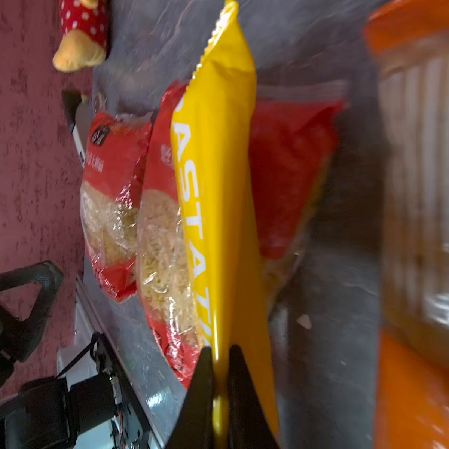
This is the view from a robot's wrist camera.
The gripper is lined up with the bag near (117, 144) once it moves 10.5 centimeters left and 3.1 centimeters up.
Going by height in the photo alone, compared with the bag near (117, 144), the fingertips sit lower.
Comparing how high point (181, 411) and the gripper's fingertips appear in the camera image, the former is lower.
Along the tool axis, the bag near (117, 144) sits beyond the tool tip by 21.9 centimeters.
